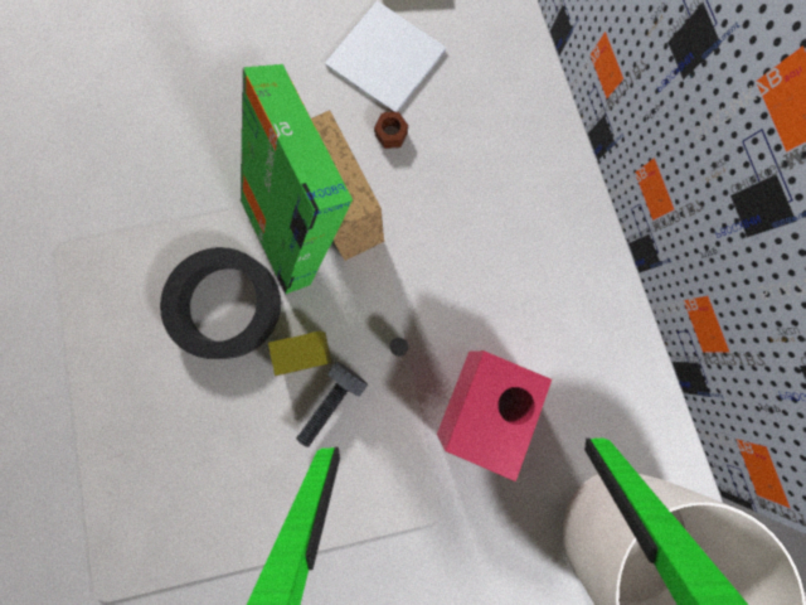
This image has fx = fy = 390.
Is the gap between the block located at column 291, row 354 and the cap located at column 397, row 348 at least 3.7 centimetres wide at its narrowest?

yes

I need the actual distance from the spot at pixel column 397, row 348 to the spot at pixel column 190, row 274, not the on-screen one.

approx. 21.5 centimetres

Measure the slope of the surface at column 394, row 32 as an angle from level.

approx. 0°

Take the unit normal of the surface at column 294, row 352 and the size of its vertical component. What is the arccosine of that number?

approx. 0°

